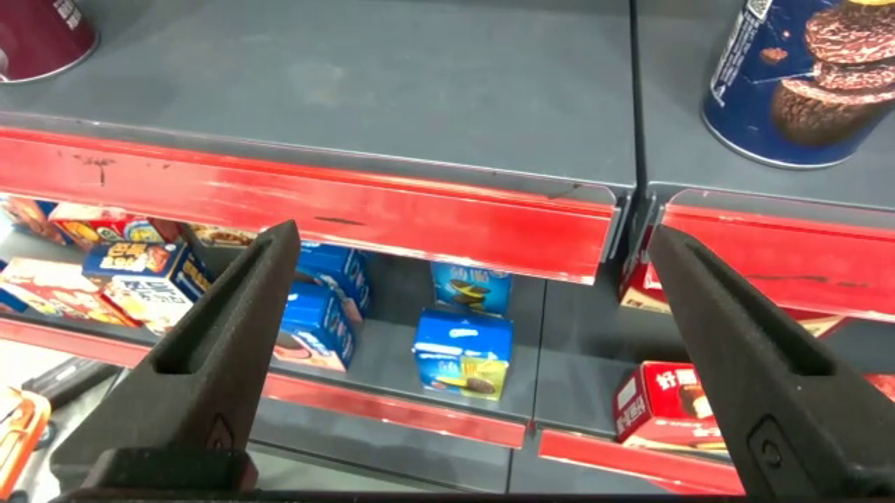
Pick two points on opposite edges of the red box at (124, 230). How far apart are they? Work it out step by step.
True size: about 17.9 cm
Edges: (51, 222), (178, 237)
Apparent size = sqrt((178 - 51)^2 + (237 - 222)^2) = 128 px
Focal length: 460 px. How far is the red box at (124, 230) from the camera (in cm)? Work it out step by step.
Distance = focal length * true size / apparent size = 460 * 17.9 / 128 = 64.3 cm
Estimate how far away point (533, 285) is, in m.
0.62
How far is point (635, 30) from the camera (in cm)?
25.4
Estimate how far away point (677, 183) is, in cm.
18.9
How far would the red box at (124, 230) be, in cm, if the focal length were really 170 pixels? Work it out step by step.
Distance = focal length * true size / apparent size = 170 * 17.9 / 128 = 23.8 cm
